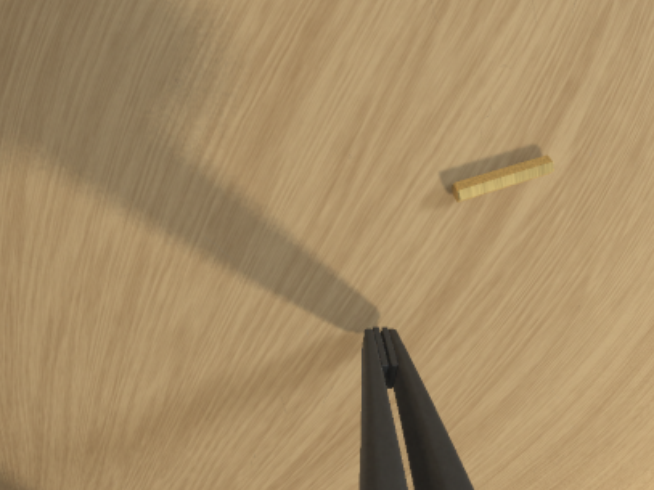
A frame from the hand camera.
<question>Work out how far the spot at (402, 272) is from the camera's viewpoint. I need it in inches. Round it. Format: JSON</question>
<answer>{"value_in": 6}</answer>
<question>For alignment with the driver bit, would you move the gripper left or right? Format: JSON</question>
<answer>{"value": "right"}</answer>
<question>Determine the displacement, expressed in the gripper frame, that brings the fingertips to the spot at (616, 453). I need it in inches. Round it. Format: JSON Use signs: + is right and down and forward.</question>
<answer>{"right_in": 9, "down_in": 6, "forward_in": 1}</answer>
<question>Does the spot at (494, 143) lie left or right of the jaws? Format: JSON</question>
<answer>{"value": "right"}</answer>
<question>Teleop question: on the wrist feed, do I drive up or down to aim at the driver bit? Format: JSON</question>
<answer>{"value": "up"}</answer>
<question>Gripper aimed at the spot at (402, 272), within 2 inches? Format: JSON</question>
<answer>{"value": true}</answer>
